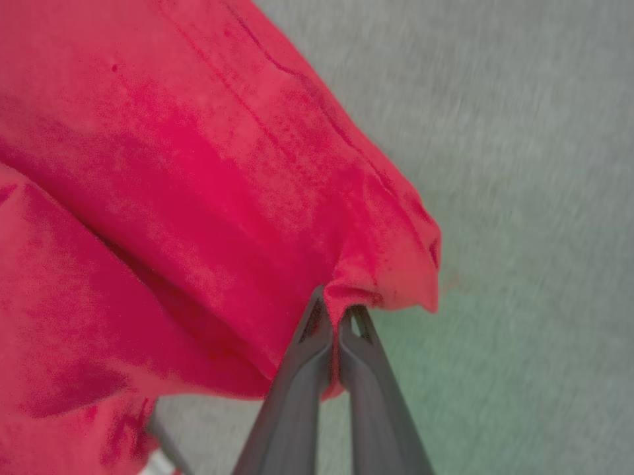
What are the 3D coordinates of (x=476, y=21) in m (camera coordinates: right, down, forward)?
(0.062, -0.084, 0.122)

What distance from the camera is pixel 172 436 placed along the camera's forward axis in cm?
13.6

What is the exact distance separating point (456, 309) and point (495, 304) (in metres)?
0.015

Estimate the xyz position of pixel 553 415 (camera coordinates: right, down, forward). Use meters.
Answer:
(0.091, 0.069, 0.120)

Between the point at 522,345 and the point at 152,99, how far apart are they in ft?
0.547

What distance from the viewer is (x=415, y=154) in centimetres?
12.1

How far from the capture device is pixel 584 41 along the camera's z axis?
0.120 meters

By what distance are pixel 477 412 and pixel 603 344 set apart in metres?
0.055

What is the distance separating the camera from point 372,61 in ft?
0.403

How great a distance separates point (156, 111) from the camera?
12.3 centimetres

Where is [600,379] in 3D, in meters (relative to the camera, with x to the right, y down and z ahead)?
(0.109, 0.055, 0.119)

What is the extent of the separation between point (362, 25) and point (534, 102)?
72 millimetres

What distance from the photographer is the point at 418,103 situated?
122mm

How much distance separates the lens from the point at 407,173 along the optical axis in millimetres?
121

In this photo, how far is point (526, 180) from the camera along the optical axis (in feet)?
0.391

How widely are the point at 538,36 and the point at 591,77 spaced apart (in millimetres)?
26

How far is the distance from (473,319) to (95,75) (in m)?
0.168

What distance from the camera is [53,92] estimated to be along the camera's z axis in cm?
12.3
